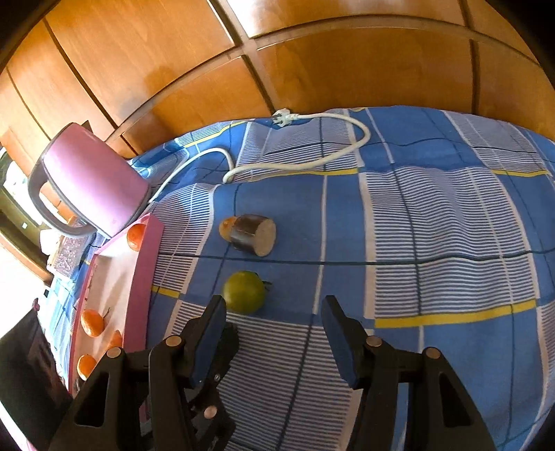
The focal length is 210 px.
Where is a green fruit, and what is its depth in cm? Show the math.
Location: (243, 293)
Opposite edges: (240, 313), (247, 271)
Apparent span = √((247 − 240)² + (313 − 271)²) = 43 px
Physical span ≈ 3.1 cm
Depth = focal length × physical span ÷ apparent span = 210 × 3.1 ÷ 43 = 15.1 cm
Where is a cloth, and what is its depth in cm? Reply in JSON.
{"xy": [428, 230], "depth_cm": 14.1}
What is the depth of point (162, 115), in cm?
34.7
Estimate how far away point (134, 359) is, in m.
0.064
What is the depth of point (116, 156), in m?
0.291
